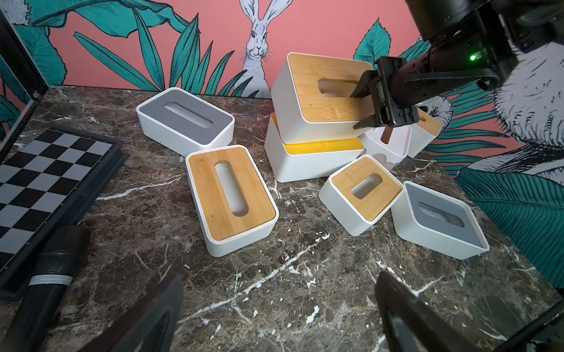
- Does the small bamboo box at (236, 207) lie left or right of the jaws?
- That's left.
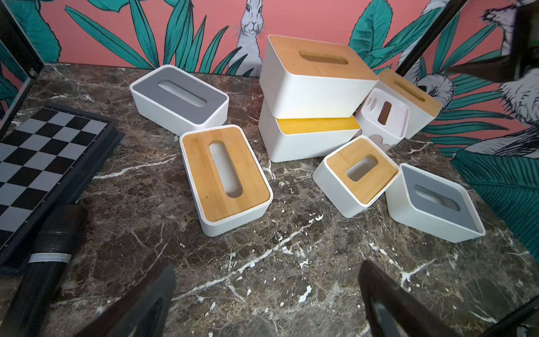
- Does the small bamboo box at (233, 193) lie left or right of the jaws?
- That's left.
